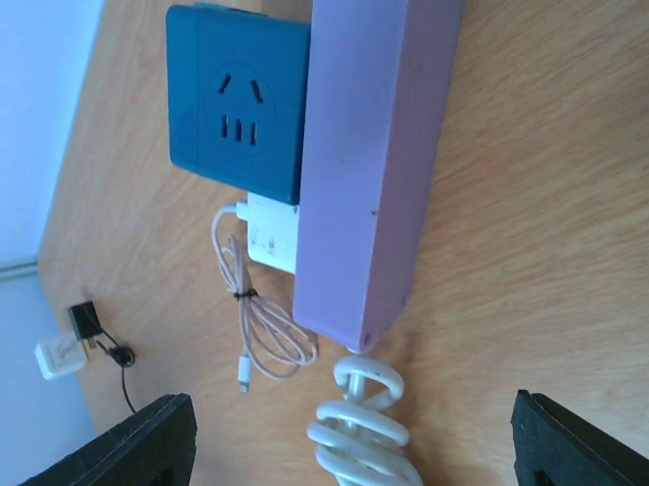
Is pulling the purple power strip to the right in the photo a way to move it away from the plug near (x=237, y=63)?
Yes.
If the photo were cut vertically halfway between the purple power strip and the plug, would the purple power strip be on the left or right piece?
Right.
